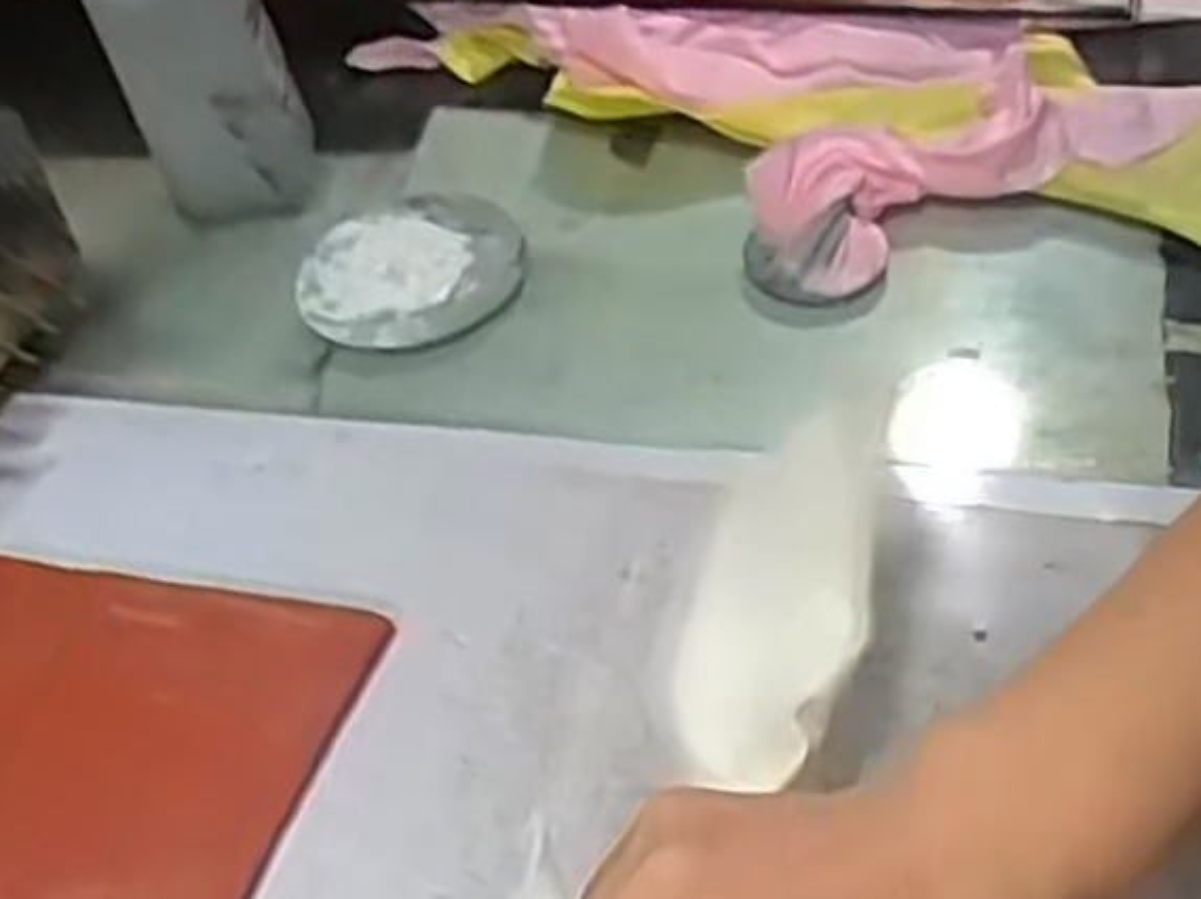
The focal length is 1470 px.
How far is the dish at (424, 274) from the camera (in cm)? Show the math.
Edge pixels: (298, 314), (524, 238)
Actual size ≈ 9.0 cm
Size in pixels = √((524 − 298)² + (314 − 238)²) = 238 px
Depth = focal length × actual size ÷ size in pixels = 1470 × 9.0 ÷ 238 = 55.6 cm
